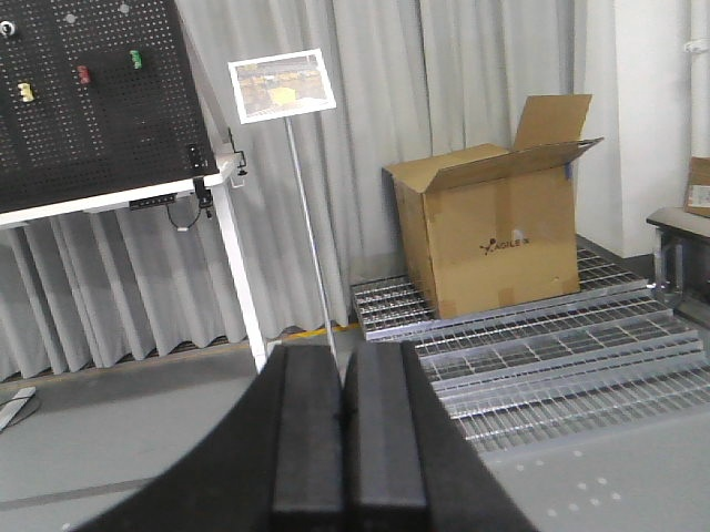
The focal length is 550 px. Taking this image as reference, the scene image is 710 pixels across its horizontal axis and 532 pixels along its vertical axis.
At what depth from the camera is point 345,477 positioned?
0.253 feet

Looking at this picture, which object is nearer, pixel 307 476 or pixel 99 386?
pixel 307 476

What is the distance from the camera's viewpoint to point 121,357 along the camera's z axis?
2.410m

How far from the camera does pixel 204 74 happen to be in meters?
1.842

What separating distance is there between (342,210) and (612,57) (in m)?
1.235

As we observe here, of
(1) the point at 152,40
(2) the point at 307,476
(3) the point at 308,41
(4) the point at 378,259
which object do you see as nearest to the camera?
(2) the point at 307,476

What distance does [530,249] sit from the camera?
1.819 metres

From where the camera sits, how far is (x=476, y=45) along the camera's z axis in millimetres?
2249

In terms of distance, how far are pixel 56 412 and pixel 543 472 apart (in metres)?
1.773

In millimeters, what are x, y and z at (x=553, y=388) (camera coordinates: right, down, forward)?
(630, 442, 1662)

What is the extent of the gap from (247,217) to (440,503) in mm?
2268

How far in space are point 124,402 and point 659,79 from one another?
242.6 centimetres

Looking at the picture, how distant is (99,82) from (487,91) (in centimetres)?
152.7

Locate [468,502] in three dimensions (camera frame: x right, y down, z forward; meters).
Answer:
(0.016, 0.034, 0.071)

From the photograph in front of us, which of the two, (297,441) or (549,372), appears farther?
(549,372)

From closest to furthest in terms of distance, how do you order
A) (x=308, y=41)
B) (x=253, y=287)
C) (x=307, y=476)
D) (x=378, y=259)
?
(x=307, y=476)
(x=308, y=41)
(x=253, y=287)
(x=378, y=259)

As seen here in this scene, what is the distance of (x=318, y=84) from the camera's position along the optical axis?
5.607ft

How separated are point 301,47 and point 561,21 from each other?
1029 mm

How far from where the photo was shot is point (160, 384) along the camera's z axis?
221.1 centimetres

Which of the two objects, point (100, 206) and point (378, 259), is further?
point (378, 259)

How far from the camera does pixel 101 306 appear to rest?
2328mm

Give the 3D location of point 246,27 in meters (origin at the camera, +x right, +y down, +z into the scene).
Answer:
(-0.369, -0.821, 2.107)

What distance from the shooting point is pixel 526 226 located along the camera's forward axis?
1.797 m
